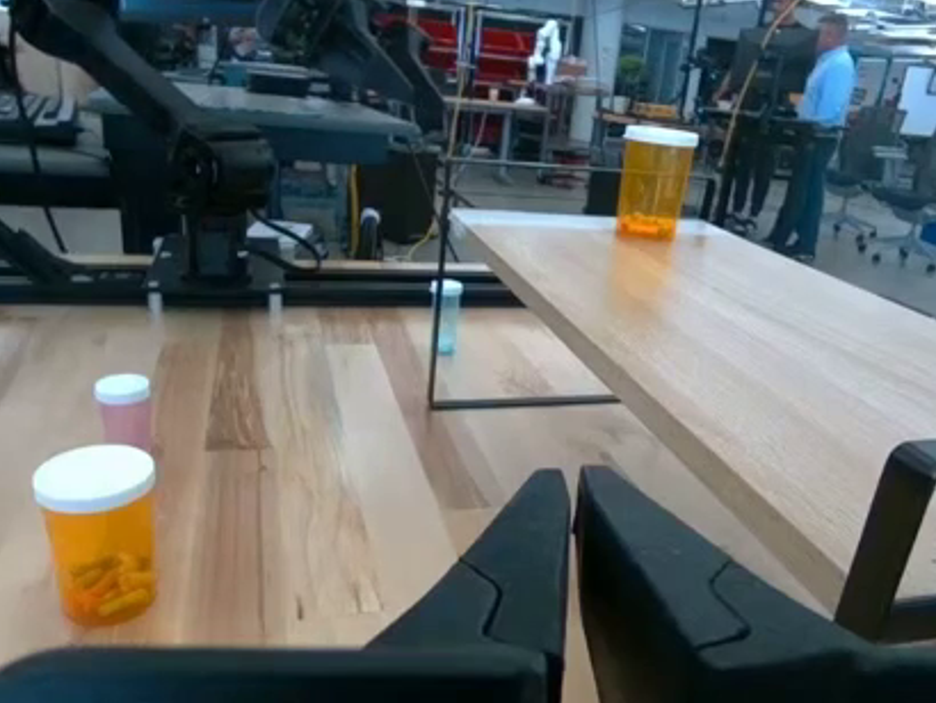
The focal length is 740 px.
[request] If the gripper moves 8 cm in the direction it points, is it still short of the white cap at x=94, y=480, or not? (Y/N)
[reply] Y
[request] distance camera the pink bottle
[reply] around 39.1 cm
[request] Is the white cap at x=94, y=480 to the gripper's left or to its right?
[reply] left
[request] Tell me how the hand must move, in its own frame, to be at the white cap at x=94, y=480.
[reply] left: 17.5 cm, down: 9.0 cm and forward: 16.9 cm
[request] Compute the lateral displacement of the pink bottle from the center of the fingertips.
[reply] left: 21.2 cm
